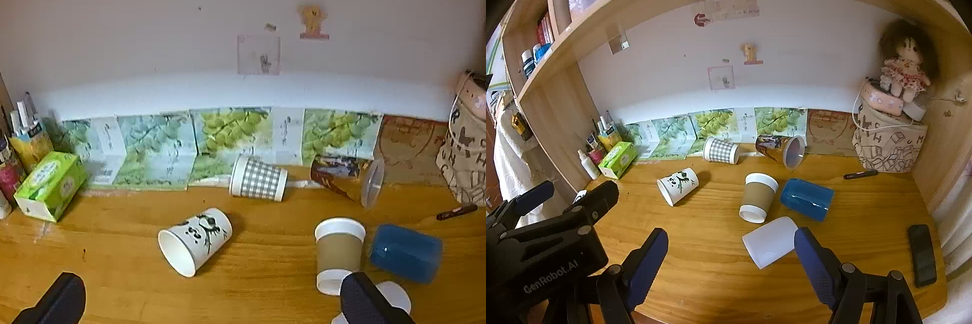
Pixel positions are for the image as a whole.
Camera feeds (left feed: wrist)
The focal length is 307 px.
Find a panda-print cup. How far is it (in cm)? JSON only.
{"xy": [197, 241], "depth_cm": 38.1}
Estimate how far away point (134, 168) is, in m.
0.604
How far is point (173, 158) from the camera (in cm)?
61.3
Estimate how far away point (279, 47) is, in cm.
45.5
